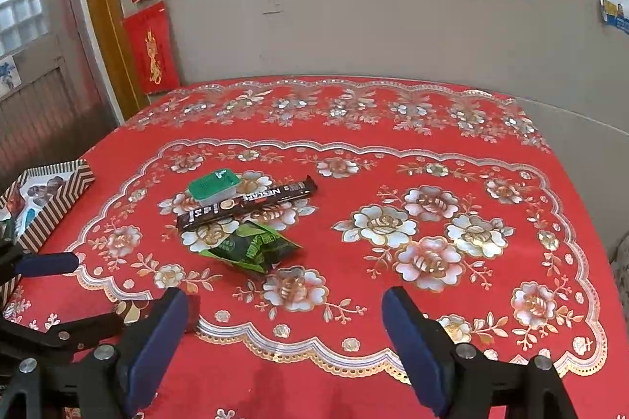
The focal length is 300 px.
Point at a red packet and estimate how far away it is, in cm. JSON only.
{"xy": [148, 29], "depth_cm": 64.5}
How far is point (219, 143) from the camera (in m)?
0.421
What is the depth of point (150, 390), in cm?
7.1
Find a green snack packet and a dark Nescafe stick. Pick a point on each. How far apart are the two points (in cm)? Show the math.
Green snack packet: pixel (255, 246), depth: about 22.0 cm
Dark Nescafe stick: pixel (249, 202), depth: about 29.3 cm
Gap across the image: about 3.7 cm
Depth gap = 29.3 - 22.0 = 7.3 cm
Straight-line distance = sqrt(gap across the image^2 + depth gap^2) = sqrt(3.7^2 + 7.3^2) = 8.2 cm
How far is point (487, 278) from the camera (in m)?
0.197
